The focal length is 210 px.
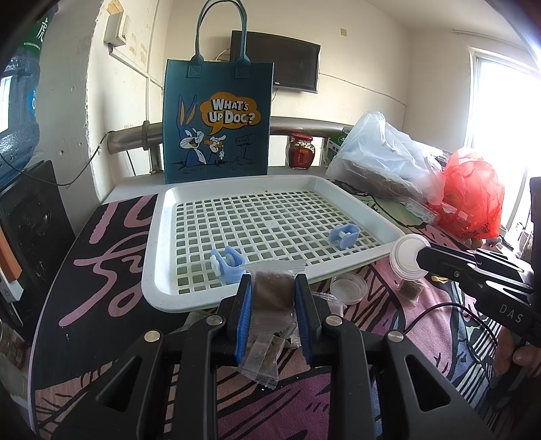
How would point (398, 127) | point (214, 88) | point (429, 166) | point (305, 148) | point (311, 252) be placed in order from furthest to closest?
point (398, 127)
point (305, 148)
point (214, 88)
point (429, 166)
point (311, 252)

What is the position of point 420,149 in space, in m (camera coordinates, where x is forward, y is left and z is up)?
(0.395, -0.373, 0.194)

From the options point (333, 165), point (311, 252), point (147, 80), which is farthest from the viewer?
point (147, 80)

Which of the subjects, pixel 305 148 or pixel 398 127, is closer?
pixel 305 148

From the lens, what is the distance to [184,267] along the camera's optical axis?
0.204 meters

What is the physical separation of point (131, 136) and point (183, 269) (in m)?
0.445

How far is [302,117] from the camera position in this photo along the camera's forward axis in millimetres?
1624

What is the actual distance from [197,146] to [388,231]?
427 mm

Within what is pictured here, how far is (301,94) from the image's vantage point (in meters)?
1.510

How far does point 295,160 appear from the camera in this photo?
58.4cm

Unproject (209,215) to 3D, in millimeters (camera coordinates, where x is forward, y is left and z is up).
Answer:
(300, 93, 17)

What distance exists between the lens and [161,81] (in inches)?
40.33

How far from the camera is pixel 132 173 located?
0.597 meters

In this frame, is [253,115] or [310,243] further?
[253,115]

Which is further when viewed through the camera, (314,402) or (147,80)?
(147,80)

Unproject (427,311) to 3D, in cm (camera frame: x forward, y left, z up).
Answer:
(17.4, -18.0, -9.8)

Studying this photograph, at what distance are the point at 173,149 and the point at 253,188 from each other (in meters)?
0.220

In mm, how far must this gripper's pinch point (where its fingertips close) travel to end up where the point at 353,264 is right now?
101

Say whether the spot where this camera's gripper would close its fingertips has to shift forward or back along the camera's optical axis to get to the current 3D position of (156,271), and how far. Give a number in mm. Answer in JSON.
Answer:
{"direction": "forward", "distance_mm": 33}

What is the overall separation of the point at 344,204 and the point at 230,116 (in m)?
0.324

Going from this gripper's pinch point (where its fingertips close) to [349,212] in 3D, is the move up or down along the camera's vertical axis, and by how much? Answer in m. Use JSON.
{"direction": "up", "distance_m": 0.060}

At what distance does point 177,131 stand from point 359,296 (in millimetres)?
466

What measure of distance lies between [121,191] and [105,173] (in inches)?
3.25

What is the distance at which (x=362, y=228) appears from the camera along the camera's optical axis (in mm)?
302

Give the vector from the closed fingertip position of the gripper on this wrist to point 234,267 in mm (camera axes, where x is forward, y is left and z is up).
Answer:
(55, 34, -2)

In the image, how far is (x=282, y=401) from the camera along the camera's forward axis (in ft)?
0.358

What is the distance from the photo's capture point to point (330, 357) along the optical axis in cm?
6.4
